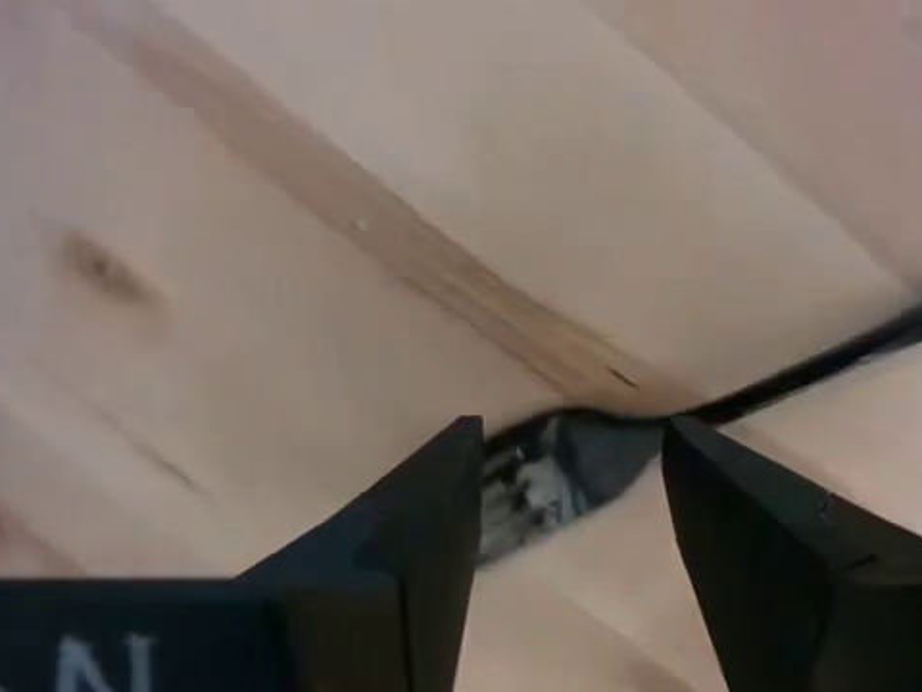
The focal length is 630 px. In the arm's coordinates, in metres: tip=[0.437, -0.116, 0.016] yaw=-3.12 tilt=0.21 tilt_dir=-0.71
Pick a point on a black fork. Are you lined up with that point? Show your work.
Black fork: pixel (579, 456)
Going straight down, the gripper lands at: (594, 424)
Error right in the image ~ -0.002 m
Error up in the image ~ -0.007 m
Image right, in the arm's axes = (cos(yaw), sin(yaw)) = (cos(-3.12), sin(-3.12)) = (-1.000, -0.022)
Image up, in the arm's axes = (-sin(yaw), cos(yaw)) = (0.022, -1.000)
Move = error right * image right + error up * image up = -0.002 * (-1.000, -0.022) + (-0.007) * (0.022, -1.000) = (0.002, 0.007) m
Goal = tip + move = (0.437, -0.116) + (0.002, 0.007) = (0.439, -0.109) m
Distance to move = sqrt(0.002**2 + 0.007**2) = 0.007 m
Lined up (within 0.02 m)? 0.007 < 0.02, so yes
